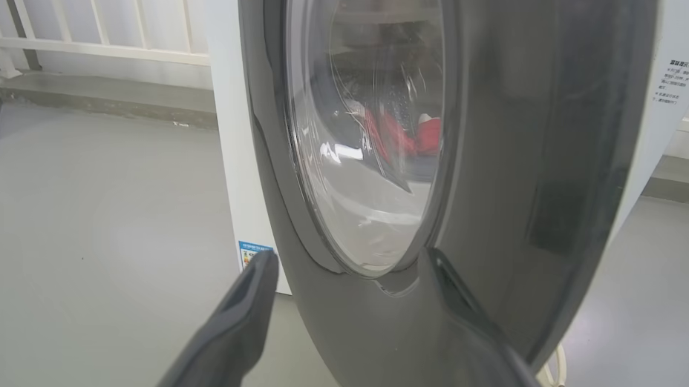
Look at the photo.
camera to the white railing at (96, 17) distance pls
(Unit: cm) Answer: 117.8 cm
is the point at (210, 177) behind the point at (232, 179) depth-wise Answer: Yes
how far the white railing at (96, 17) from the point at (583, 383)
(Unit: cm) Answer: 162.1 cm
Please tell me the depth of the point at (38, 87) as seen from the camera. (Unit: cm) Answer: 130.9 cm
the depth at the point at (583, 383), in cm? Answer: 56.7 cm
